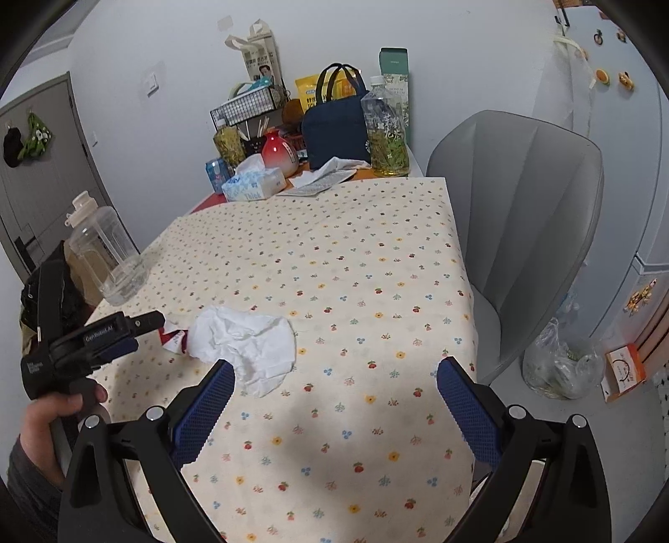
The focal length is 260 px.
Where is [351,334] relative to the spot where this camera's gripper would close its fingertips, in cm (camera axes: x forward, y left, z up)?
(10.9, -1.4, -0.9)

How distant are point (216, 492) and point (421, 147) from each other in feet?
3.44

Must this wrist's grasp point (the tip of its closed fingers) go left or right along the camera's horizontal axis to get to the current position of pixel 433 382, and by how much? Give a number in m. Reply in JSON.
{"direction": "right", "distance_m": 0.079}

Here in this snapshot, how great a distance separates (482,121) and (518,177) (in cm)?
17.7

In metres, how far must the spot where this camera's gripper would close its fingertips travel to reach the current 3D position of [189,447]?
0.09

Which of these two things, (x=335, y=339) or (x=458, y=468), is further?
(x=335, y=339)

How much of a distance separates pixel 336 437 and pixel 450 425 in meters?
0.09

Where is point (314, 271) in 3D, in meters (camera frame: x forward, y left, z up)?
(0.320, 0.025, 0.018)

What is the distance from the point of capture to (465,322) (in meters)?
0.22

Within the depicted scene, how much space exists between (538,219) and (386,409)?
1.573 feet

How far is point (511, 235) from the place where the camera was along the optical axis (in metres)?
0.48

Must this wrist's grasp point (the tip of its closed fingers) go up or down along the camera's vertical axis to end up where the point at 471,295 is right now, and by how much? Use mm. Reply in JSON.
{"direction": "up", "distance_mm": 26}

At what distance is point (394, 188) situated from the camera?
45.9 centimetres

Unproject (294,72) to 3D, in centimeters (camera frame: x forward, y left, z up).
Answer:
(69.2, 14.5, 78.9)

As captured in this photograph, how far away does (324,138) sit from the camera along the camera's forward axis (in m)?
0.56

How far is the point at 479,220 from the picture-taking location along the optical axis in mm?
558

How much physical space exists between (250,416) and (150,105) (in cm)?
143.6

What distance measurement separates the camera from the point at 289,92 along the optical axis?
75.3cm

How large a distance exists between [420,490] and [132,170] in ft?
5.77

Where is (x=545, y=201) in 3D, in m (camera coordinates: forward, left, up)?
(0.354, -0.412, 0.165)

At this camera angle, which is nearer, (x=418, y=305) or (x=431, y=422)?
(x=431, y=422)

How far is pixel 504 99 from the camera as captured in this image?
58.9cm

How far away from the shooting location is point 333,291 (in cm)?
28.6

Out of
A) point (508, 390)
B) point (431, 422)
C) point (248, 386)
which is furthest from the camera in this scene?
point (508, 390)

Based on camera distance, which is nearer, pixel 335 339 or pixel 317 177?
pixel 335 339

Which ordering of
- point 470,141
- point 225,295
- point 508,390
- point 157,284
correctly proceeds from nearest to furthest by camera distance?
point 225,295 < point 157,284 < point 470,141 < point 508,390

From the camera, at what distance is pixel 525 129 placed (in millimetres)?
376
